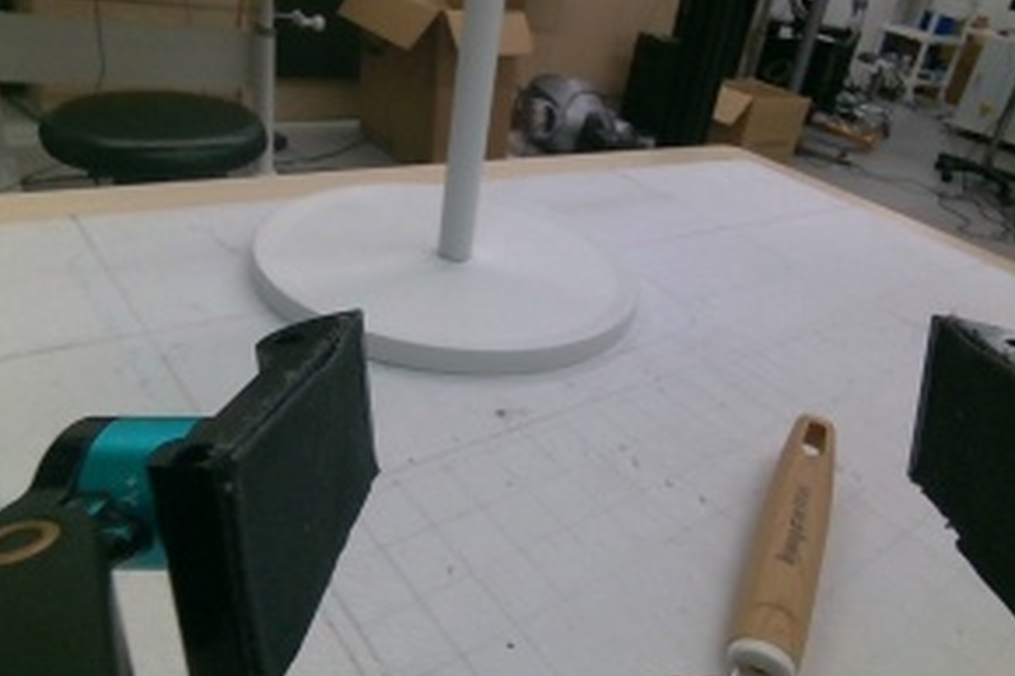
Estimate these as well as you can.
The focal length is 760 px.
<question>Determine the physical width of the handle at pixel 785,558. I need it in mm.</question>
<answer>My estimate is 23 mm.</answer>
<question>How far does the handle at pixel 785,558 lie from the point of view of this shot, in mm?</question>
<answer>Looks like 248 mm.</answer>
